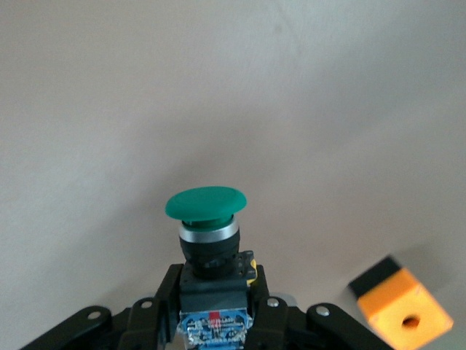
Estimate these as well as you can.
(1) How far does the green-capped button seen at x=201, y=207 extend at its longest? Roughly is fine.
Solution: about 0.04 m
(2) Let me know the depth of the green-capped button seen at x=201, y=207. Roughly is fine.
Solution: about 0.13 m
